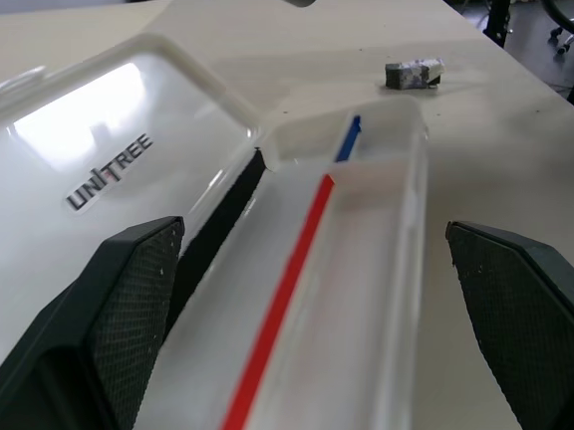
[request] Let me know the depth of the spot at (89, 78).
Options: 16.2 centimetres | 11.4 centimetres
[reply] 16.2 centimetres
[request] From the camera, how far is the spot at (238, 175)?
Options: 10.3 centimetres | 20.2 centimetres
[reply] 20.2 centimetres
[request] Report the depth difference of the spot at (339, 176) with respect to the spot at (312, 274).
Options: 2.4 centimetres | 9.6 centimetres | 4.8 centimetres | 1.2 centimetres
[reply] 4.8 centimetres
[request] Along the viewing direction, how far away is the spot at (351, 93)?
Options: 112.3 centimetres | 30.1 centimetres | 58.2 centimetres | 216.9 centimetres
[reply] 30.1 centimetres
